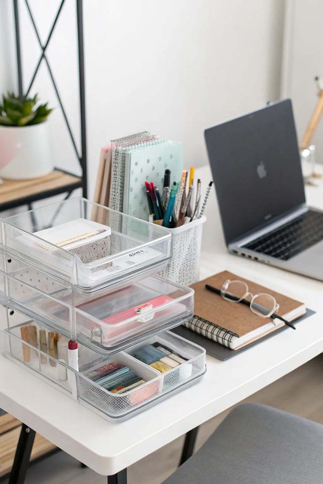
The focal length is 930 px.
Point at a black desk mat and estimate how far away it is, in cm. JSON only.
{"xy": [224, 349], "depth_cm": 133.2}
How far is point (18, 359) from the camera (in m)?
1.31
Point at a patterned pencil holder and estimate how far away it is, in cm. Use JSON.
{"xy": [185, 253], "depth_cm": 145.2}
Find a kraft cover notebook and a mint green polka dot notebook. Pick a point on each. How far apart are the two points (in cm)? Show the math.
Kraft cover notebook: pixel (236, 314), depth ≈ 139.4 cm
Mint green polka dot notebook: pixel (149, 171), depth ≈ 142.5 cm
Difference in the image plane ≈ 25.3 cm
Depth difference = 142.5 - 139.4 = 3.1 cm
Total distance = √(difference in the image plane² + depth difference²) = √(25.3² + 3.1²) = 25.5 cm
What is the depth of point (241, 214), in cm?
170.3
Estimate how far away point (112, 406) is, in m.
1.19
